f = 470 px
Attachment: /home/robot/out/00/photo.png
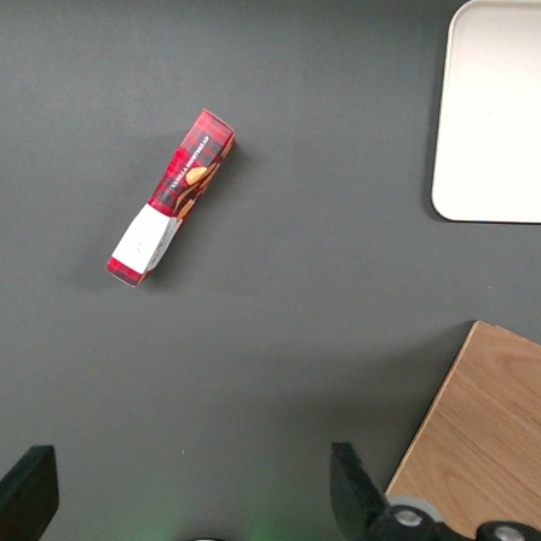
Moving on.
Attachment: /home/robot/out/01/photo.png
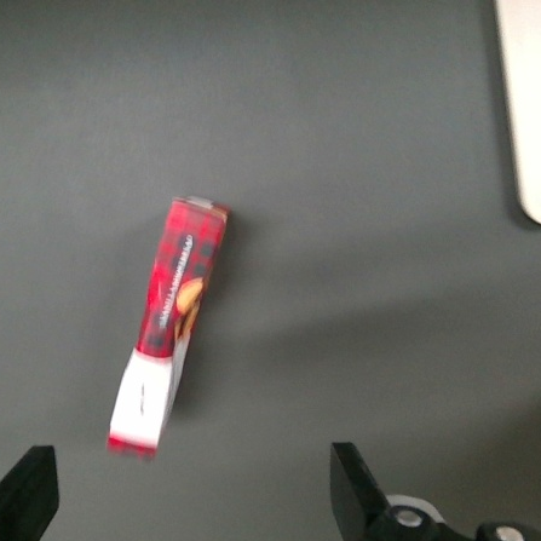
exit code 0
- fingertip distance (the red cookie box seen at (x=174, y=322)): 18.4 centimeters
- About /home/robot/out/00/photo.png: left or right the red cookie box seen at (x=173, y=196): left
